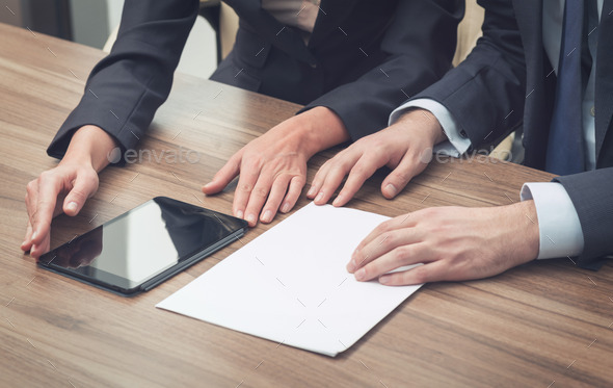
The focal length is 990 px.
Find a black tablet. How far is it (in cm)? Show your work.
Location: (144, 247)
Edges: (41, 265), (244, 222)
Size in pixels = √((244 − 41)² + (265 − 222)²) = 208 px
True size ≈ 19.9 cm
Distance from the camera = focal length × true size / size in pixels = 990 × 19.9 / 208 = 94.7 cm
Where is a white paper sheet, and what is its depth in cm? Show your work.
Location: (294, 284)
Edges: (157, 305), (419, 286)
Size in pixels = √((419 − 157)² + (305 − 286)²) = 263 px
True size ≈ 23.6 cm
Distance from the camera = focal length × true size / size in pixels = 990 × 23.6 / 263 = 88.8 cm
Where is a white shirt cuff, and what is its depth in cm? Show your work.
Location: (446, 123)
Edges: (406, 102), (468, 148)
Size in pixels = √((468 − 406)² + (148 − 102)²) = 77 px
True size ≈ 9.0 cm
Distance from the camera = focal length × true size / size in pixels = 990 × 9.0 / 77 = 115.7 cm
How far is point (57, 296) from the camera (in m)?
0.880
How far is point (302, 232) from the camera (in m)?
0.988
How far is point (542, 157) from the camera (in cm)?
130.1
